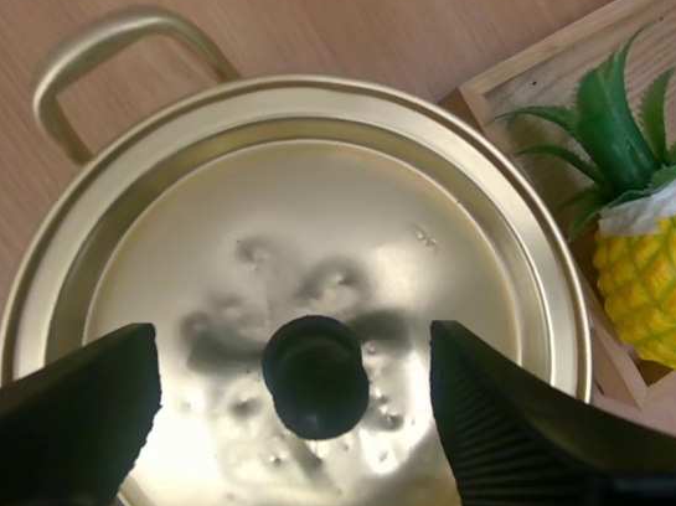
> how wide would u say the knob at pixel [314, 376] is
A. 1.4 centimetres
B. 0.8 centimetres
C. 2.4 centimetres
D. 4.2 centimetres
C
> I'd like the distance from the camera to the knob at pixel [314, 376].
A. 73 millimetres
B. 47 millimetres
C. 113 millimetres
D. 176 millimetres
C
